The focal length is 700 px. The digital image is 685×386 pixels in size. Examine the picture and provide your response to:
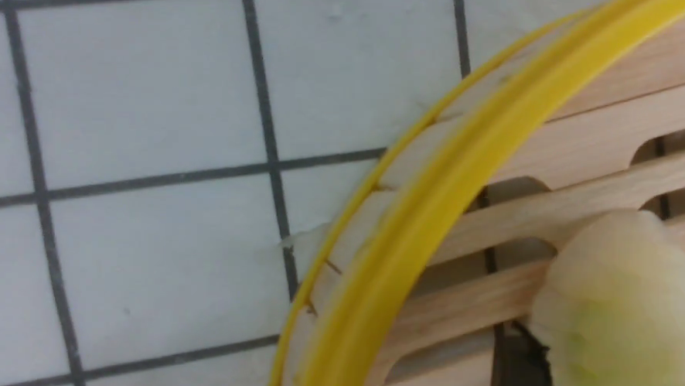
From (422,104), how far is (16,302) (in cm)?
10.1

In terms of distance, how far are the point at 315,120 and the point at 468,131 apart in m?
0.06

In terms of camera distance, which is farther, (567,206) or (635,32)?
(567,206)

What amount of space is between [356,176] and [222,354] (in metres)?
0.05

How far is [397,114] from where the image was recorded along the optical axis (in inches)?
6.58

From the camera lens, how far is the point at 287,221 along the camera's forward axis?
165mm

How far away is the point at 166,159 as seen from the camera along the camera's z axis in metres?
0.16

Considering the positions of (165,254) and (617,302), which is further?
(165,254)

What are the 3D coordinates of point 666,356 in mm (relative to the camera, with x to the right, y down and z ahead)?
(61, 31, 128)

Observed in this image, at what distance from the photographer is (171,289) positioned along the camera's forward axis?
6.34 inches

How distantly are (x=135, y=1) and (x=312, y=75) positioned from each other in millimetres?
41

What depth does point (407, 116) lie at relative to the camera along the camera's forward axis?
0.17 meters

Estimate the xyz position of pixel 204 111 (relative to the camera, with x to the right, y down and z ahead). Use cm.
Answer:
(-3.1, -1.8, 16.1)

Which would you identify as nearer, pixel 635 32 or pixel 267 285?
pixel 635 32

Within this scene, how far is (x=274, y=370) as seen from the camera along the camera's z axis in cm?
16.4

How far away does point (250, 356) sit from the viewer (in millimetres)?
163

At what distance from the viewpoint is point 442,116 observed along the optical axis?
163mm

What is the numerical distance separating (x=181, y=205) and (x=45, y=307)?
36mm

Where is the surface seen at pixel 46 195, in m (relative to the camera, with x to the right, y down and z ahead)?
(-0.064, 0.001, 0.157)

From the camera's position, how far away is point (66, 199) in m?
0.16

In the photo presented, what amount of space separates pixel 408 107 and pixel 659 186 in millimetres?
60
